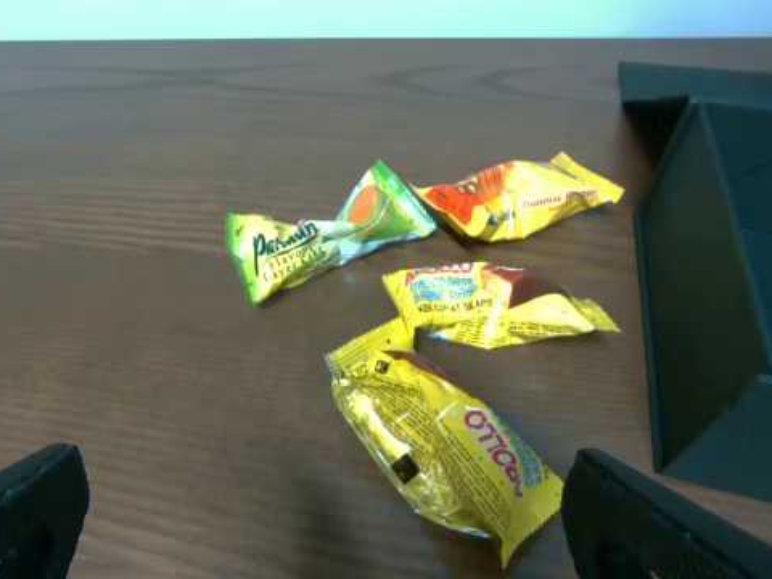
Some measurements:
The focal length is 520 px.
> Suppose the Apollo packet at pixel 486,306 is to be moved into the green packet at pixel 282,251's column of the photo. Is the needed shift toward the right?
no
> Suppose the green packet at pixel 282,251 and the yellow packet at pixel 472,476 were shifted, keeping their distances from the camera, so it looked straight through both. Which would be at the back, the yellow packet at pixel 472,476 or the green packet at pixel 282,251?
the green packet
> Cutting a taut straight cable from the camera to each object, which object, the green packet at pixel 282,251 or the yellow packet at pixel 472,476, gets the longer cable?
the green packet
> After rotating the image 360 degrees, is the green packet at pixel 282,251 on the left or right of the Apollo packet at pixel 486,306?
left
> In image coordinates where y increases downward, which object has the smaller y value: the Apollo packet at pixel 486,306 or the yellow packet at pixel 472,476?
the Apollo packet
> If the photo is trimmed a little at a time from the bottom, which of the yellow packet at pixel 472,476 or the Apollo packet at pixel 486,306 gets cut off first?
the yellow packet
